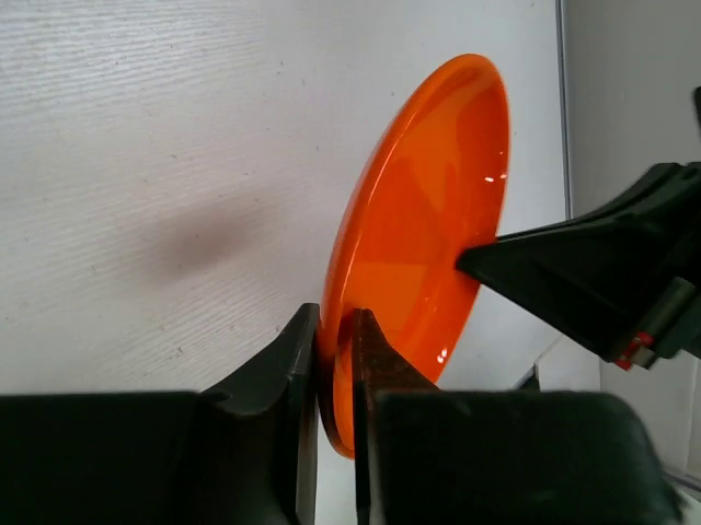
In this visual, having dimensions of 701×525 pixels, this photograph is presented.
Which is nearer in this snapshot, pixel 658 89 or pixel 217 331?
pixel 217 331

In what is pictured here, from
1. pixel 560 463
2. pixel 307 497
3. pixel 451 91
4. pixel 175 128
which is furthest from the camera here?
pixel 175 128

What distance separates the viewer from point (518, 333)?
52.9 centimetres

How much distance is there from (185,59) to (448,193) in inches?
6.49

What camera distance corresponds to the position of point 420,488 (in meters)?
0.029

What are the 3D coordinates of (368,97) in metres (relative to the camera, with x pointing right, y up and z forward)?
(0.011, 0.129, 0.322)

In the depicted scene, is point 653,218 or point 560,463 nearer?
point 560,463

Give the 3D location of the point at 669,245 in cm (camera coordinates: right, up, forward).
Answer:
(14.4, 1.1, 19.3)

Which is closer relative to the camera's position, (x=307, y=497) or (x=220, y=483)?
(x=220, y=483)

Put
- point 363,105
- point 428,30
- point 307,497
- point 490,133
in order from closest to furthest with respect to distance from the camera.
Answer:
point 307,497, point 490,133, point 363,105, point 428,30

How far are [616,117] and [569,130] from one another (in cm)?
5.5

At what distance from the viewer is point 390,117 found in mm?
338

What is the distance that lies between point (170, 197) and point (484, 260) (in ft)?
0.578

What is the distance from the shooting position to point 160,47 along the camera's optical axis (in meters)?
0.228

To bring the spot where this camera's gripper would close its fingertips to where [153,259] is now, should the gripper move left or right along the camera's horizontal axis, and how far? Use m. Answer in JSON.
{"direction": "left", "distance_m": 0.107}

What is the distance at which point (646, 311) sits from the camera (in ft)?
0.638

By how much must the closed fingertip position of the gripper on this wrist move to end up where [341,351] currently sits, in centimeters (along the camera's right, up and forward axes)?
(0.2, -0.9, -1.8)

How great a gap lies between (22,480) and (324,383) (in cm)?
8.9

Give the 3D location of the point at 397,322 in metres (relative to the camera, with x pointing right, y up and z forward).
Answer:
(0.020, -0.025, 0.200)

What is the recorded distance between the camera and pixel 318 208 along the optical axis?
309 millimetres

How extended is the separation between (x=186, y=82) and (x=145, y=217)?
0.079 meters

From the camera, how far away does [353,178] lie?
324 mm

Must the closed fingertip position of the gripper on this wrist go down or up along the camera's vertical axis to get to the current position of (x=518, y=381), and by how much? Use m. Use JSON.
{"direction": "down", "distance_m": 0.128}

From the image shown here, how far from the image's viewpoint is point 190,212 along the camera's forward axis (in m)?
0.251

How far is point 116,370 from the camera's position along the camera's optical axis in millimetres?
237

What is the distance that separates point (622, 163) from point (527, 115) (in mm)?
186

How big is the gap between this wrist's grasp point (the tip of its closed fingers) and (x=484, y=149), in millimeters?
107
